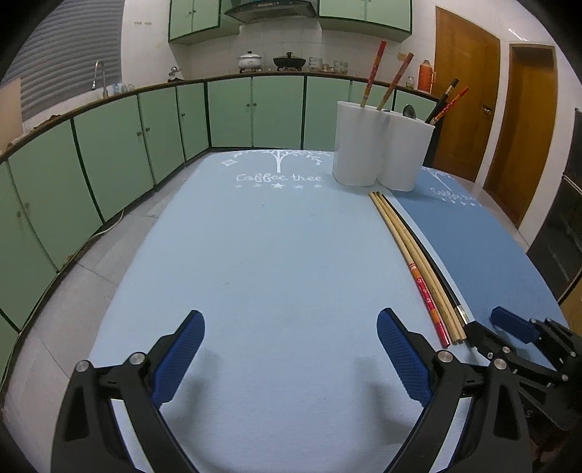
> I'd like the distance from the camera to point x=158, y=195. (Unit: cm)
135 cm
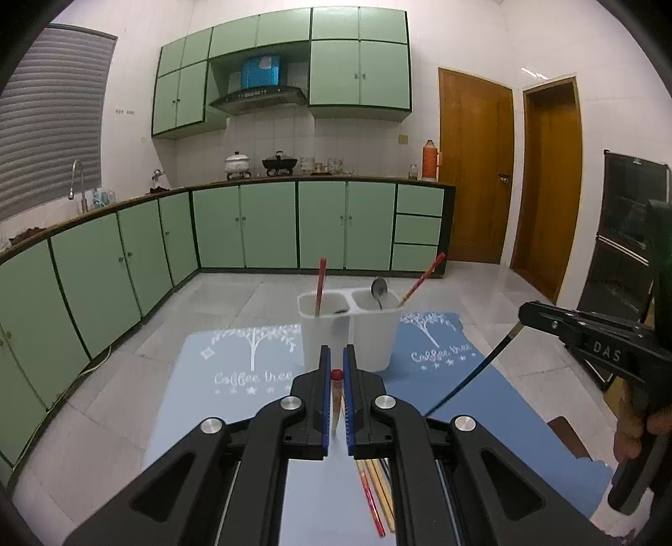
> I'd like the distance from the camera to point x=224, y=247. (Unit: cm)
201 cm
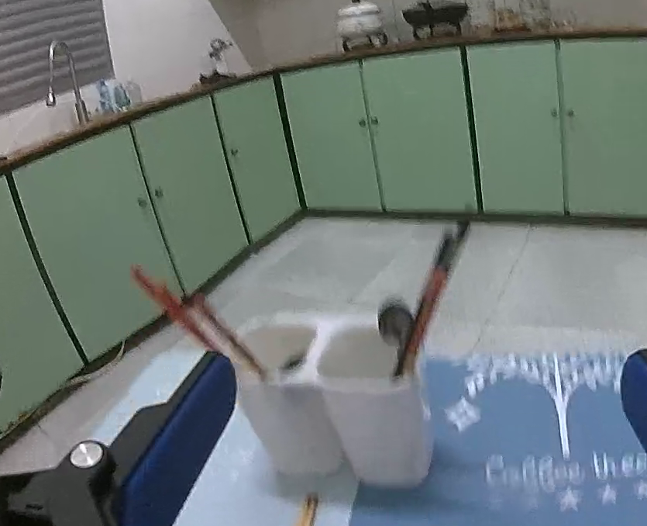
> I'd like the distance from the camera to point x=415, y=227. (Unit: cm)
206 cm
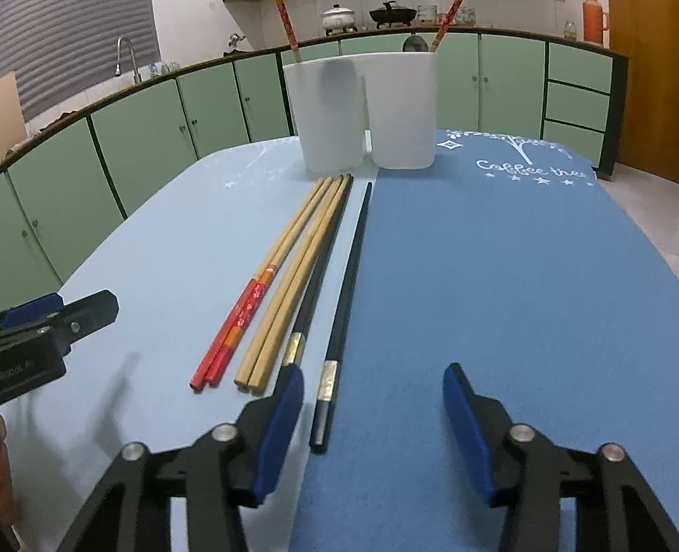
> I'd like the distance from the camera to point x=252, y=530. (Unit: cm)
9 cm
